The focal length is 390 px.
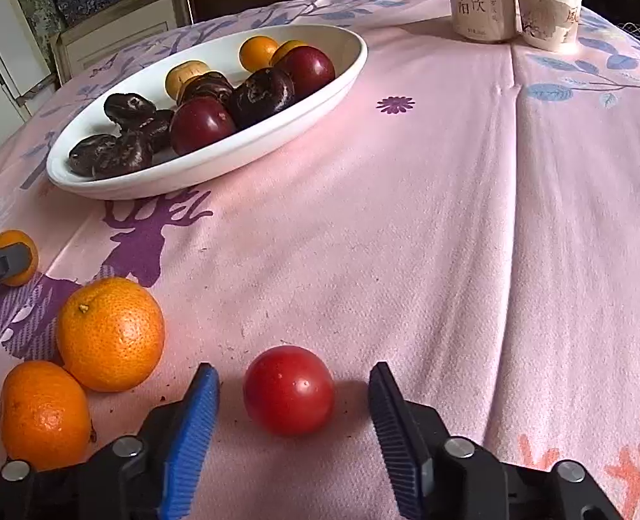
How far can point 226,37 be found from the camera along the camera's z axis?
350 mm

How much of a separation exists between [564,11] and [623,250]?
245 mm

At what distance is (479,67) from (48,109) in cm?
58.6

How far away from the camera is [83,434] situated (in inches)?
4.56

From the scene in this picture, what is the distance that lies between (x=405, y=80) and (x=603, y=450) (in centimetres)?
26.4

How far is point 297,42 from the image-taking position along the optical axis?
0.255 m

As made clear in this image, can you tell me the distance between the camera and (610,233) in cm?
14.1

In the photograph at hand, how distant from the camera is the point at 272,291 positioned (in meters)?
0.164

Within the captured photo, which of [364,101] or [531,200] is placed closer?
[531,200]

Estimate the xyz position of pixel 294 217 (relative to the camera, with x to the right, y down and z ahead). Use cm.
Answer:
(-1.3, -2.1, 19.2)

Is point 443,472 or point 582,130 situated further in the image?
point 582,130

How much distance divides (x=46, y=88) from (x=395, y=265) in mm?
1683

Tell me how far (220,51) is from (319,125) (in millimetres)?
187

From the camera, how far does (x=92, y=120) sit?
0.984 feet

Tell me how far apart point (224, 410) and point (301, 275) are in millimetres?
65

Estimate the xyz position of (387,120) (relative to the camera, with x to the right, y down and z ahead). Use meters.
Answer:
(0.043, -0.088, 0.235)

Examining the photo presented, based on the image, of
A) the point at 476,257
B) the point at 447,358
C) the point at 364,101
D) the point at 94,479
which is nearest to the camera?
the point at 94,479

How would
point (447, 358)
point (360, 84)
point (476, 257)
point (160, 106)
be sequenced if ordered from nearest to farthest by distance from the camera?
1. point (447, 358)
2. point (476, 257)
3. point (360, 84)
4. point (160, 106)

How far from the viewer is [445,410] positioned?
0.378ft

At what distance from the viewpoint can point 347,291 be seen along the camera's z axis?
0.512ft

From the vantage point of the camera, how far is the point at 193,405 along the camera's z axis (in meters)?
0.093

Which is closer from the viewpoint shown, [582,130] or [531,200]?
[531,200]

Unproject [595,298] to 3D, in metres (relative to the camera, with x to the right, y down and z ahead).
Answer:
(0.108, 0.014, 0.125)
